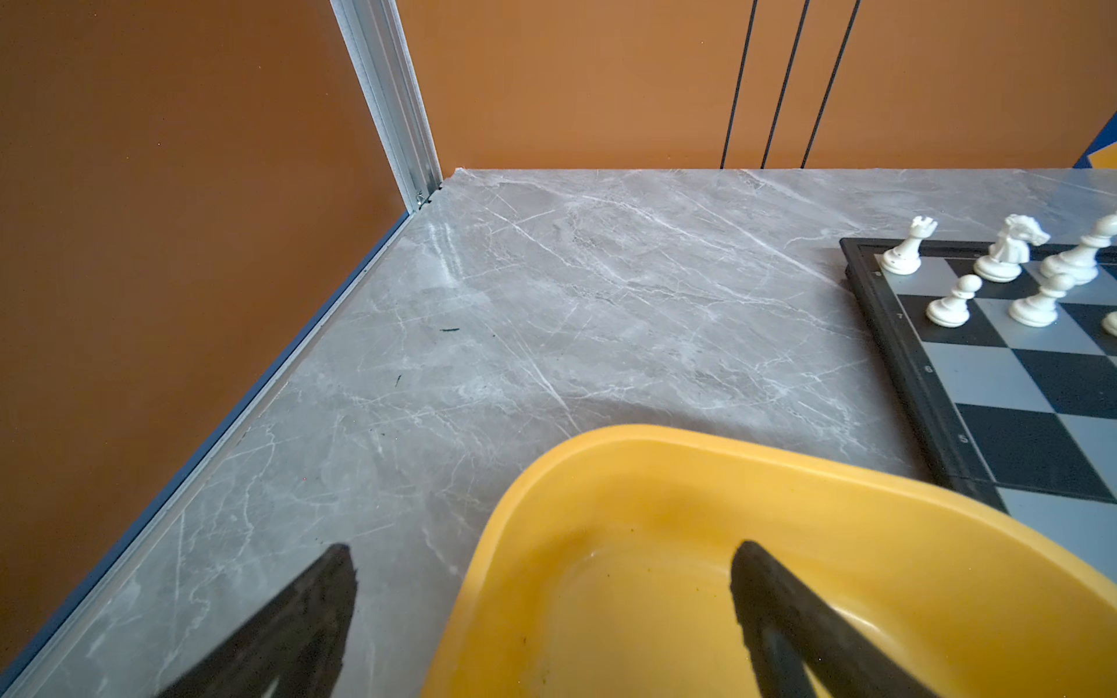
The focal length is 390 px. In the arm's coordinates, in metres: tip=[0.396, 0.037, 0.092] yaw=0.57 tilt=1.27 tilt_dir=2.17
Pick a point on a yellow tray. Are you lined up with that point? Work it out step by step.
Yellow tray: at (595, 604)
Going straight down, the gripper lands at: (558, 639)
Gap right in the picture ≈ 0.014 m
Gap up in the picture ≈ 0.010 m
Picture right, in the arm's axes = (cos(yaw), sin(yaw)) = (cos(0.57), sin(0.57)) = (0.842, 0.540)
Picture up, in the arm's axes = (-sin(yaw), cos(yaw)) = (-0.540, 0.842)
Move = gap right * picture right + gap up * picture up = 0.014 * (0.842, 0.540) + 0.010 * (-0.540, 0.842) = (0.006, 0.016) m
Target = tip + move = (0.396, 0.037) + (0.006, 0.016) = (0.402, 0.053) m
Length of the move = sqrt(0.006^2 + 0.016^2) = 0.017 m
Lined up (within 0.02 m)? 0.017 < 0.02, so yes
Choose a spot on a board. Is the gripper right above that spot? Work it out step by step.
Board: at (1006, 388)
Going straight down, the gripper lands at: (558, 639)
Gap right in the picture ≈ 0.203 m
Gap up in the picture ≈ 0.078 m
Picture right, in the arm's axes = (cos(yaw), sin(yaw)) = (cos(0.57), sin(0.57)) = (0.842, 0.540)
Picture up, in the arm's axes = (-sin(yaw), cos(yaw)) = (-0.540, 0.842)
Move = gap right * picture right + gap up * picture up = 0.203 * (0.842, 0.540) + 0.078 * (-0.540, 0.842) = (0.129, 0.175) m
Target = tip + move = (0.396, 0.037) + (0.129, 0.175) = (0.525, 0.212) m
Length of the move = sqrt(0.129^2 + 0.175^2) = 0.217 m
Lined up (within 0.02 m)? 0.217 >= 0.02, so no
